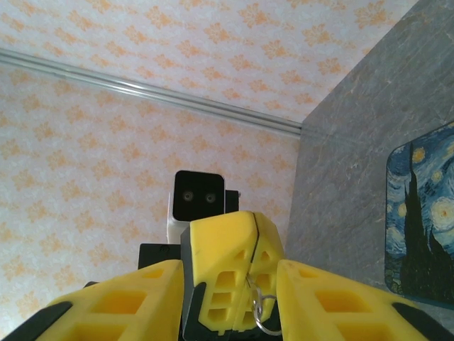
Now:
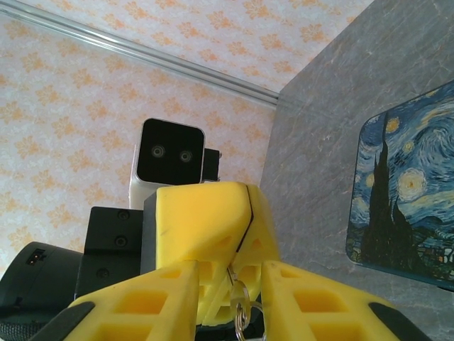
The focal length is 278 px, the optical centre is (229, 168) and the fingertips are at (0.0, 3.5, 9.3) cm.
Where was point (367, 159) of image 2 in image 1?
[397, 189]
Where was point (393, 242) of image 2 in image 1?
[433, 273]
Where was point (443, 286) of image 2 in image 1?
out of view
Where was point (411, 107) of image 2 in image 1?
[434, 137]
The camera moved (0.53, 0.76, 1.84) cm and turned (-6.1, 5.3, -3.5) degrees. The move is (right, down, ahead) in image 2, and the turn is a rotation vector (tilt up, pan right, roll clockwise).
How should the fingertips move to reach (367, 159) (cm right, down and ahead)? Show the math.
Same point in image 1: (397, 189)
Lens distortion: small
Without the rotation = (397, 189) rotated by (6.1, -5.3, 3.5) degrees = (362, 168)
Shift in y = 168 - 159 = 9 px, too small to triangulate
Depth: about 23.8 cm
Right of the camera = (x - centre x) * depth / focal length = (367 - 229) * 23.8 / 278 = 11.8 cm
Down from the camera = (y - centre y) * depth / focal length = (159 - 168) * 23.8 / 278 = -0.8 cm
From the fingertips = (right, down, depth) - fingertips = (11.8, -0.8, 23.8) - (0.0, 3.5, 9.3) = (11.8, -4.3, 14.5) cm
Is that point where the fingertips would close? no
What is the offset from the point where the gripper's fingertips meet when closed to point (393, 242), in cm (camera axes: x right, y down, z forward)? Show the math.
Same point in image 1: (433, 273)
Lens distortion: small
Without the rotation = (433, 273) rotated by (6.1, -5.3, 3.5) degrees = (385, 246)
Shift in x = 385 - 393 = -8 px, too small to triangulate
Depth: about 19.0 cm
Right of the camera = (x - centre x) * depth / focal length = (393 - 229) * 19.0 / 278 = 11.2 cm
Down from the camera = (y - centre y) * depth / focal length = (242 - 168) * 19.0 / 278 = 5.1 cm
From the fingertips = (right, down, depth) - fingertips = (11.2, 5.1, 19.0) - (0.0, 3.5, 9.3) = (11.2, 1.6, 9.7) cm
Is that point where the fingertips would close? no
